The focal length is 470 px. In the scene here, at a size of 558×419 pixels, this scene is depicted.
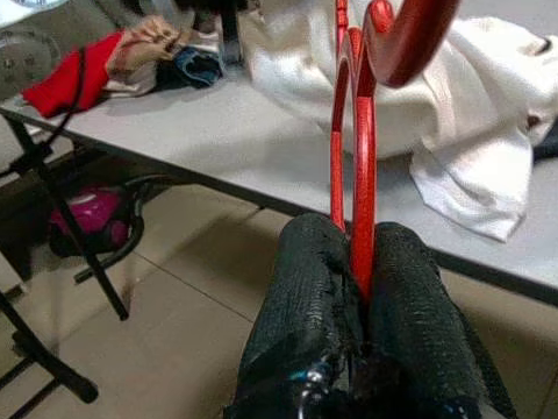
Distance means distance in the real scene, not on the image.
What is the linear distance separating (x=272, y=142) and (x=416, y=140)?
0.187 meters

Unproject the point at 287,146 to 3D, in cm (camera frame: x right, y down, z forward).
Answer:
(0.9, -6.4, 47.0)

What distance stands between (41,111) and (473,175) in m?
0.703

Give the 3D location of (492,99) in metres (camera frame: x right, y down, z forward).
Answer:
(0.150, -0.077, 0.316)

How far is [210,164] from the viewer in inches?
18.70

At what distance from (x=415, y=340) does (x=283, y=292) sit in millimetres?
19

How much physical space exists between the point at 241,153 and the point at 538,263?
29.9 centimetres

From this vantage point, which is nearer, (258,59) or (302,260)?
(302,260)

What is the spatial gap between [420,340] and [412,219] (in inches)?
11.01

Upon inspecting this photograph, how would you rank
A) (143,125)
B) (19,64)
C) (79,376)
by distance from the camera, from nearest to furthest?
(19,64)
(143,125)
(79,376)

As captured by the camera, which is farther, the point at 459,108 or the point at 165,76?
the point at 165,76

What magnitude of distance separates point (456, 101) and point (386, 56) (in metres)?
0.286

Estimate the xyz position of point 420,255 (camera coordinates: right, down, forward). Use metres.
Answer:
(0.024, 0.008, 0.078)

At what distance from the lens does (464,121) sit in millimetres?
321

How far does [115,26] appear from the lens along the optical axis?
0.999 feet

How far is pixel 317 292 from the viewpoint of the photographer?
6.5cm

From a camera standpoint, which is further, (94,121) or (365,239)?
(94,121)

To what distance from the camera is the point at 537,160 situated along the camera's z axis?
34.8 cm

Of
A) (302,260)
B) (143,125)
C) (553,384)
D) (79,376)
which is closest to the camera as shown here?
(302,260)

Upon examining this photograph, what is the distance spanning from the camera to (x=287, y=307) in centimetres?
6.4

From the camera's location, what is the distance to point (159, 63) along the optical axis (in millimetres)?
712

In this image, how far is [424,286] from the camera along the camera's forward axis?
69 mm

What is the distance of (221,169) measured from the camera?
1.517 ft
